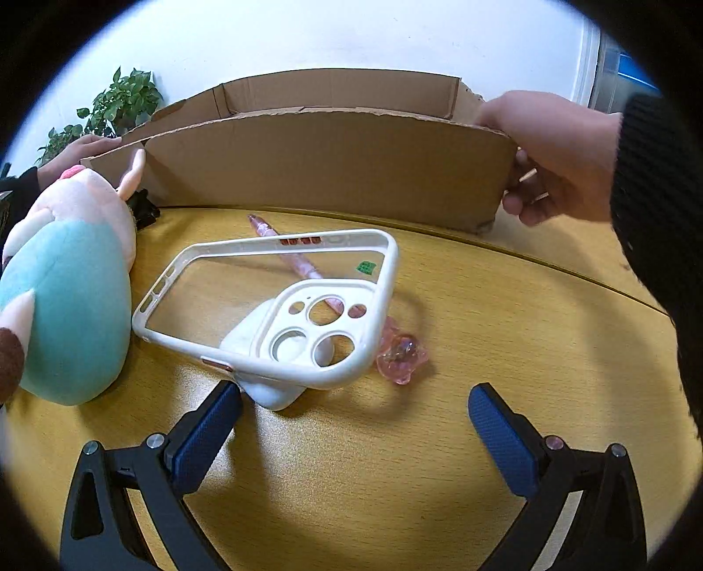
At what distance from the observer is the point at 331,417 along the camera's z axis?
11.0 centimetres

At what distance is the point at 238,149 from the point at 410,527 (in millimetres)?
229

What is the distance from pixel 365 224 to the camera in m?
0.18

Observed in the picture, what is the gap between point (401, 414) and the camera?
0.11m

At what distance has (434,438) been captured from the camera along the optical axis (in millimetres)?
103

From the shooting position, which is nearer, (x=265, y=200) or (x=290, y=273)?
(x=290, y=273)

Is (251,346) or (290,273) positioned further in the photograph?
(290,273)

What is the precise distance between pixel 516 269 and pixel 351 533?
0.18m

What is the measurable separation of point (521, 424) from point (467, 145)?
13.4 centimetres

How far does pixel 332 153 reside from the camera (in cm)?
14.4

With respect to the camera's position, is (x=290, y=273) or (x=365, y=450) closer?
(x=365, y=450)

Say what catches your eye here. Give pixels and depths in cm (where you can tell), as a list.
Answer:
- pink pen (261, 227): 17.4 cm
- pink charm (402, 356): 12.1 cm
- box (330, 167): 15.4 cm
- green plant (119, 106)
- pig (70, 286)
- white phone case (281, 303): 12.0 cm

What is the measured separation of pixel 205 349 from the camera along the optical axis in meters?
0.10

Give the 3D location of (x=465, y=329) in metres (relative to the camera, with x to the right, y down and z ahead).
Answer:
(0.059, 0.014, 0.135)

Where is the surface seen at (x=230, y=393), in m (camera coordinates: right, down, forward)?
(-0.050, 0.037, 0.098)

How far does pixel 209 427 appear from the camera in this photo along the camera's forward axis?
78 mm

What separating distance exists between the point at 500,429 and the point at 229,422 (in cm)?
10.3

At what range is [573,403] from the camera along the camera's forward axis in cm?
10.5
